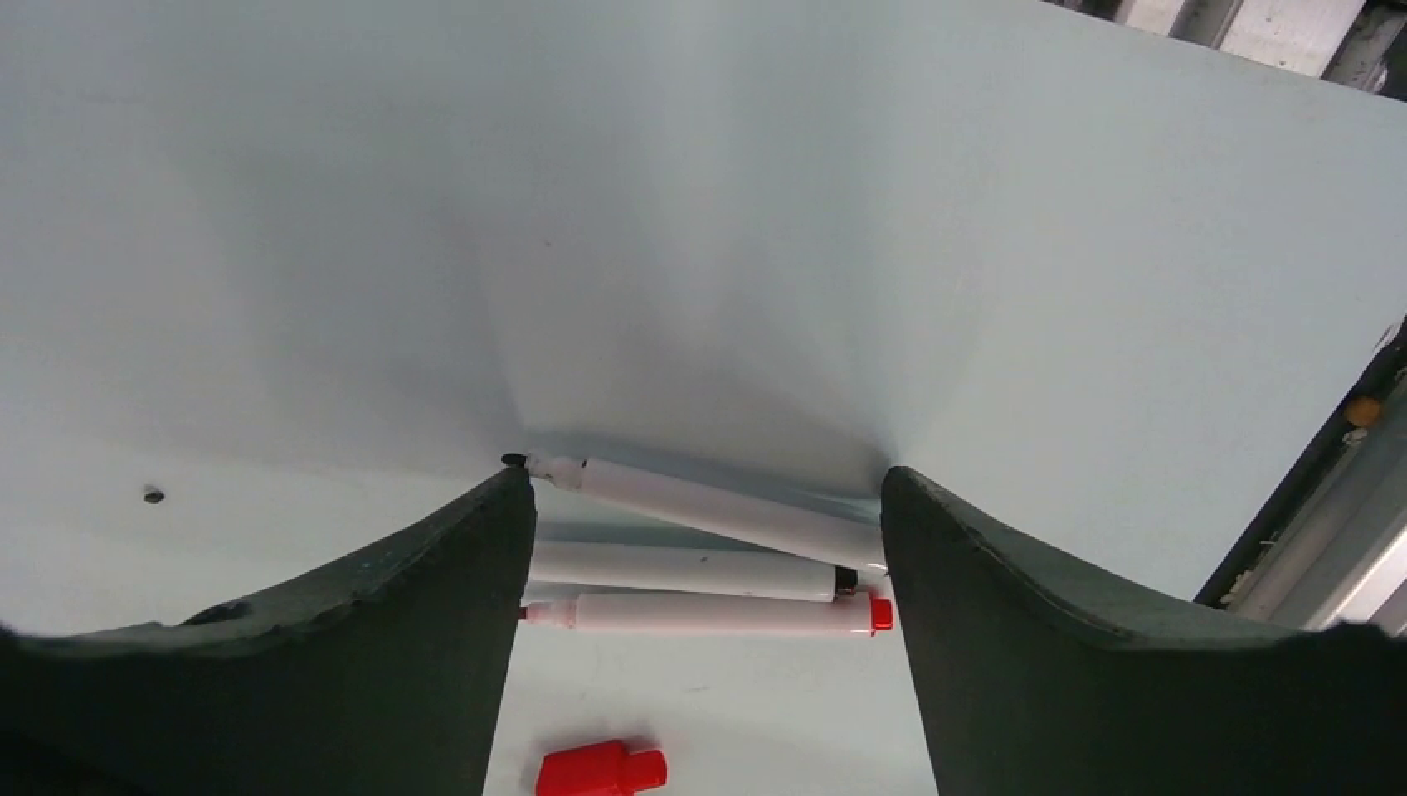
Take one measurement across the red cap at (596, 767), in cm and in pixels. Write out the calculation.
True size ≈ 3.4 cm
Endpoints: (541, 767), (666, 767)
Apparent size = 666 − 541 = 125 px
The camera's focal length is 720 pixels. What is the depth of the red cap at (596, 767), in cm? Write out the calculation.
Distance from the camera = focal length × true size / apparent size = 720 × 3.4 / 125 = 19.6 cm
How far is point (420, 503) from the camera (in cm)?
16.1
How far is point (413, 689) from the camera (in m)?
0.090
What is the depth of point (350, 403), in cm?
15.0
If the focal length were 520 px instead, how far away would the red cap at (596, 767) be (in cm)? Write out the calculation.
Distance from the camera = focal length × true size / apparent size = 520 × 3.4 / 125 = 14.1 cm
